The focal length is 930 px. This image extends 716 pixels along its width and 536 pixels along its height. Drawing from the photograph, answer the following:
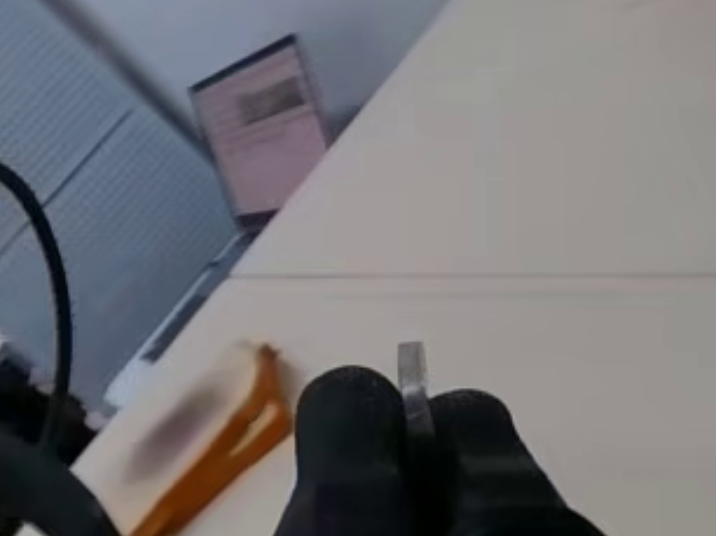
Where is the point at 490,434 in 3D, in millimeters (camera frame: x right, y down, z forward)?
(12, 16, 87)

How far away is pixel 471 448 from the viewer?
3.28 inches

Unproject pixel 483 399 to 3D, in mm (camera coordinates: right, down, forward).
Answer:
(13, 14, 97)

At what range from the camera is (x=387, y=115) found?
0.796 meters

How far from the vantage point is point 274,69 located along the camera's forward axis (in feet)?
3.598

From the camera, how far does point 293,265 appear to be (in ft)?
2.301

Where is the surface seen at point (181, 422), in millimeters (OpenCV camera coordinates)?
(-110, 96, 565)

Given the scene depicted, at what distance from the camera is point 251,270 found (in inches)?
29.84

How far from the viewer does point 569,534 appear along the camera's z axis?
6.9 cm

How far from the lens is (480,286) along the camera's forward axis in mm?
482

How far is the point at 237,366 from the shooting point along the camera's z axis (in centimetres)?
56.7

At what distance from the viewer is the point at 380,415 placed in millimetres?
91
